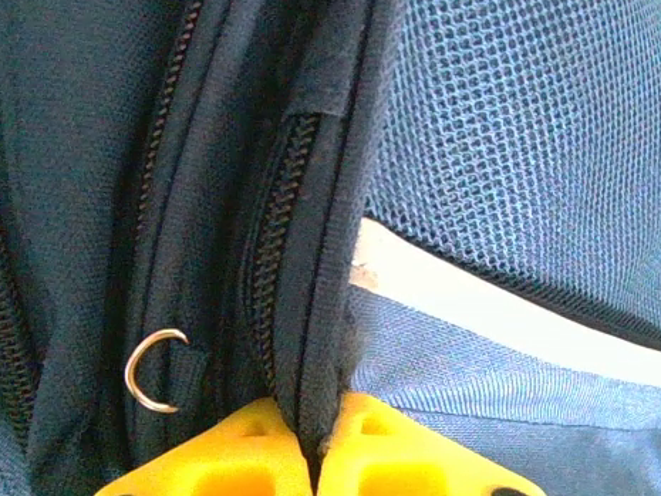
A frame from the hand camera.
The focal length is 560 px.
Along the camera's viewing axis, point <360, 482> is 0.071 m out.
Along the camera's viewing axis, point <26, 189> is 0.088 m out.
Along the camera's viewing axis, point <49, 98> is 0.085 m out.
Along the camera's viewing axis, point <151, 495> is 0.063 m out.
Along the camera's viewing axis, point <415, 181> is 0.096 m out.
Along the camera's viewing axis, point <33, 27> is 0.081 m out.
